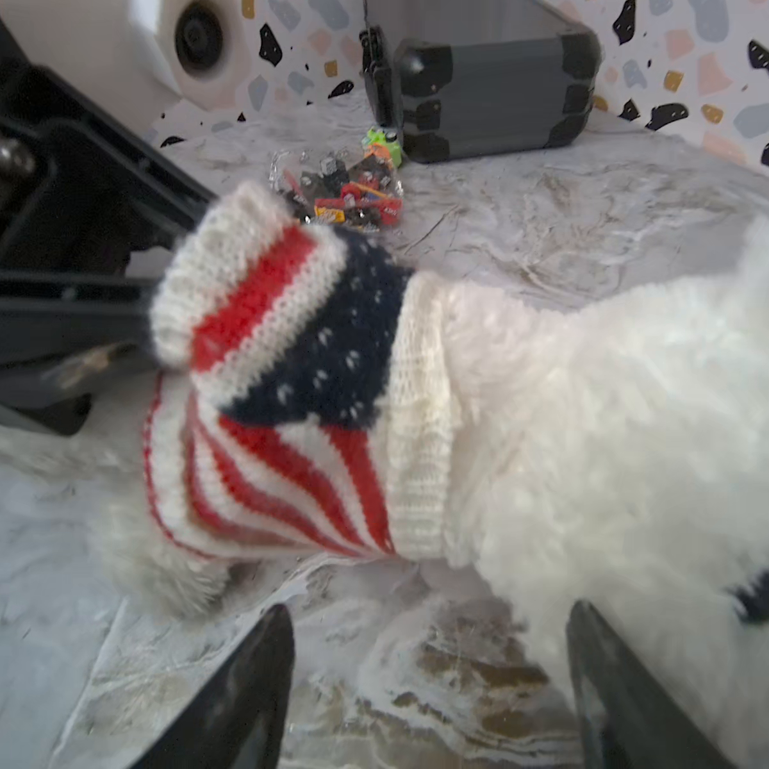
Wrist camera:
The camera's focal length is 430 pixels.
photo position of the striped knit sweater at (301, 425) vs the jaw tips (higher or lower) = Higher
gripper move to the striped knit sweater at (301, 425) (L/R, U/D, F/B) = Left: 27 millimeters, up: 37 millimeters and forward: 19 millimeters
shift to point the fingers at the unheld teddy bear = Right: 67 millimeters and up: 34 millimeters
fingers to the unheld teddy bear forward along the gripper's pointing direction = 12 millimeters
